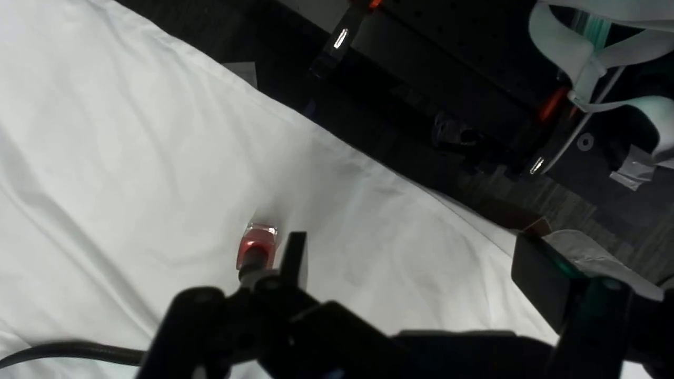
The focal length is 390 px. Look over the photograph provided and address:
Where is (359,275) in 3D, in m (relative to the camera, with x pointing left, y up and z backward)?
(-0.018, -0.075, -0.348)

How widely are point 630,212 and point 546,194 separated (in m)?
0.899

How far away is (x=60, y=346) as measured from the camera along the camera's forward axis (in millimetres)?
315

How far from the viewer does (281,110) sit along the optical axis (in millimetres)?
311

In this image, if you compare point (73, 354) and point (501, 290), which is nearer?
point (73, 354)

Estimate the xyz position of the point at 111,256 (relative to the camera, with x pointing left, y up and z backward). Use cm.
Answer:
(18.8, -5.4, -31.9)

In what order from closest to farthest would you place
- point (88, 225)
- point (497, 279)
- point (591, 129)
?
1. point (88, 225)
2. point (497, 279)
3. point (591, 129)

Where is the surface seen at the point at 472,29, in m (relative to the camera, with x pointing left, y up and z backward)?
(-0.129, 0.157, -0.374)

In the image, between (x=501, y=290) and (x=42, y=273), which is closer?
(x=42, y=273)

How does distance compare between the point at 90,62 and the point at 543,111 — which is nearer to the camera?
the point at 90,62

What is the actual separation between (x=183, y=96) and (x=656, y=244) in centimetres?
166.6

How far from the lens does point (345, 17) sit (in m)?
0.331

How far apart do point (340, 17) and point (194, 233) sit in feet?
0.772

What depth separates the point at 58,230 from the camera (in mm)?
309

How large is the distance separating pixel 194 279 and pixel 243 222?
2.57 inches

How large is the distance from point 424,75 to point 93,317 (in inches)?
14.71

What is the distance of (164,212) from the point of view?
12.51 inches

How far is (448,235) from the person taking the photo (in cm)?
35.0

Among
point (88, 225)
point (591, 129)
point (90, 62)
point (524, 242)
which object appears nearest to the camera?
point (524, 242)

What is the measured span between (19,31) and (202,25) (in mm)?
835

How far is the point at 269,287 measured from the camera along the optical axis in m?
0.113

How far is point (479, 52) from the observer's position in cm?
38.1

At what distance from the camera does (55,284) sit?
1.041 ft
